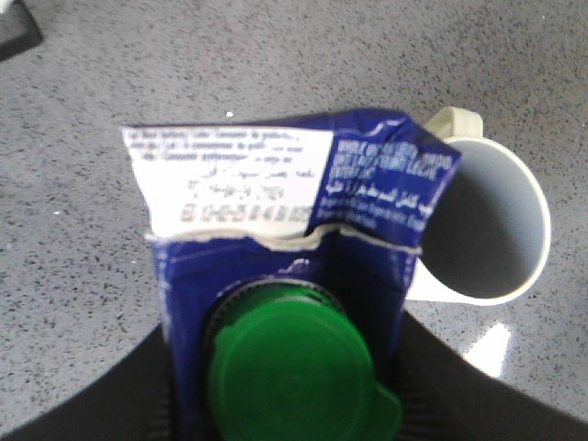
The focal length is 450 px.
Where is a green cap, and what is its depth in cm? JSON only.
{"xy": [292, 377], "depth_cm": 7.7}
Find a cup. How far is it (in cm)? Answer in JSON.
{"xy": [487, 238], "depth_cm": 26.2}
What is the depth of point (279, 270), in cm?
8.7
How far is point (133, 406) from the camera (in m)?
0.07
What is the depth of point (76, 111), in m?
0.29
